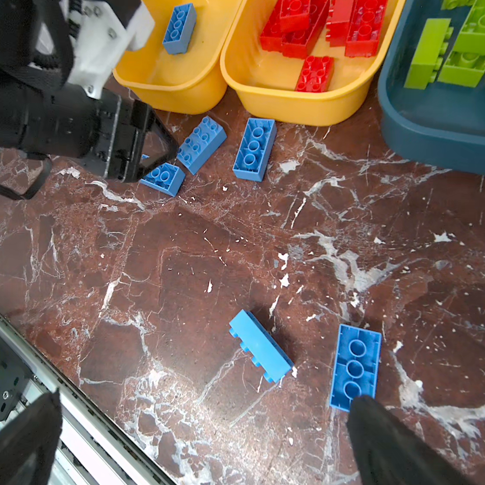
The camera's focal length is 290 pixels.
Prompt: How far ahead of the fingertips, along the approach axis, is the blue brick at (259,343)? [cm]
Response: 13.9

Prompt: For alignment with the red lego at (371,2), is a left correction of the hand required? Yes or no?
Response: no

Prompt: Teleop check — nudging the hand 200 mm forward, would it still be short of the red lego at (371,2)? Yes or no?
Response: yes

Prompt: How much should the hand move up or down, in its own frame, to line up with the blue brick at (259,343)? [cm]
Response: down: 11.3

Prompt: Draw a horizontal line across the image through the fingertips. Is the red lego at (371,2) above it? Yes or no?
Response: yes

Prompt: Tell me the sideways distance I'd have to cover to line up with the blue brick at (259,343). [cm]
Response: right: 5.6

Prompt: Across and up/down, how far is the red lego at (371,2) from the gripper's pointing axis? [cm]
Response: right: 19.1, up: 16.1

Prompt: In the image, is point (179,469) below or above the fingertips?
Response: below

